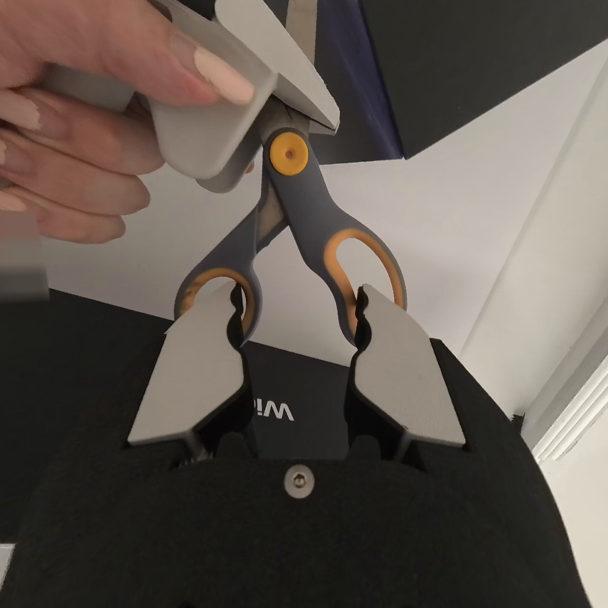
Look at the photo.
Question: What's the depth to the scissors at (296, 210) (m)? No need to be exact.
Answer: Its depth is about 0.11 m.

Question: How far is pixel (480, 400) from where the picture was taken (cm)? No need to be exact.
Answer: Its depth is about 7 cm.

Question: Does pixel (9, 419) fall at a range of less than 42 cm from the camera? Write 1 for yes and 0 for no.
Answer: 1

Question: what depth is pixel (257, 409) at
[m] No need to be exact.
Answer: The depth is 0.31 m.

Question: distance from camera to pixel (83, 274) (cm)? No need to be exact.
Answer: That's 34 cm.

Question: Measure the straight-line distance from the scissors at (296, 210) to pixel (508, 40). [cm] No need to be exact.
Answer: About 13 cm apart.

